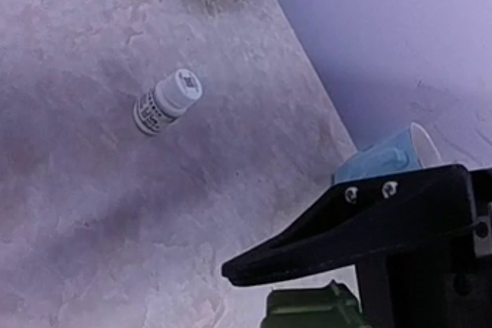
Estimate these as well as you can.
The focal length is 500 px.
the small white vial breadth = 2.7 centimeters
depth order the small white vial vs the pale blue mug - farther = the pale blue mug
